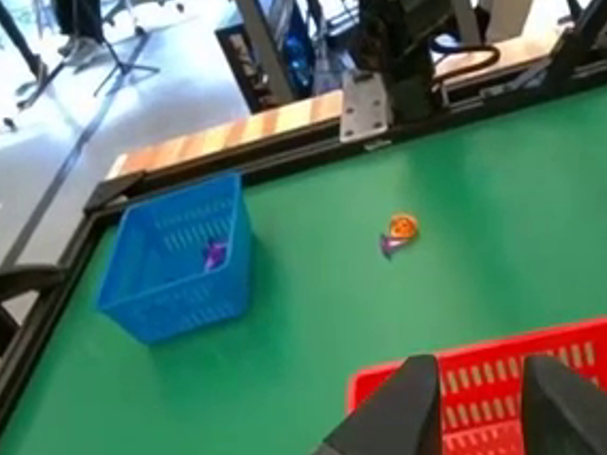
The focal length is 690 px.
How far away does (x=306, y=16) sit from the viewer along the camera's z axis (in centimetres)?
287.1

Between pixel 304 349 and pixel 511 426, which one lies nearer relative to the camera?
pixel 511 426

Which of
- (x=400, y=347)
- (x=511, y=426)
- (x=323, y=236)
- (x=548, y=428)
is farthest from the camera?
(x=323, y=236)

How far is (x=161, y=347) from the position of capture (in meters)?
0.582

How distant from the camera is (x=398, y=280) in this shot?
0.535 metres

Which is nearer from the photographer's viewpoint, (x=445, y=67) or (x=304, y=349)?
(x=304, y=349)

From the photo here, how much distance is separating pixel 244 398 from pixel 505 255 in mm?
218

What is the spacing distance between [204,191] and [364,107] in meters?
0.206

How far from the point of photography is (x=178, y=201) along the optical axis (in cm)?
66.3

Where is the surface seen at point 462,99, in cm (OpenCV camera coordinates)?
(16.6, -13.4, 71.3)

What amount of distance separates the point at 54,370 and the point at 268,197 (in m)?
0.253

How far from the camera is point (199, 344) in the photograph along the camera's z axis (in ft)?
1.855

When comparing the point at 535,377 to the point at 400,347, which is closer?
the point at 535,377

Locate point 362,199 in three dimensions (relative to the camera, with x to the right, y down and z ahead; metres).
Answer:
(0.056, -0.026, 0.649)

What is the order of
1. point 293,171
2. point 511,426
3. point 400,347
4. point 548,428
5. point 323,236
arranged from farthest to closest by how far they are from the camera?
point 293,171 → point 323,236 → point 400,347 → point 511,426 → point 548,428

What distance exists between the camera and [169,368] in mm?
554

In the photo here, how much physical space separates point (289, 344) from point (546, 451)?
1.466 ft

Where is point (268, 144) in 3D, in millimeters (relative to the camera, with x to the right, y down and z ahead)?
(-36, -92, 795)

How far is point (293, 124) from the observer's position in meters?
0.824

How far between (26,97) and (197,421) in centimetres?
421.7

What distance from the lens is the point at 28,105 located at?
4.344 metres

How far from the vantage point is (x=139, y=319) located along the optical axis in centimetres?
56.3

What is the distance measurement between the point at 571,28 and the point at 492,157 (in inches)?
6.01
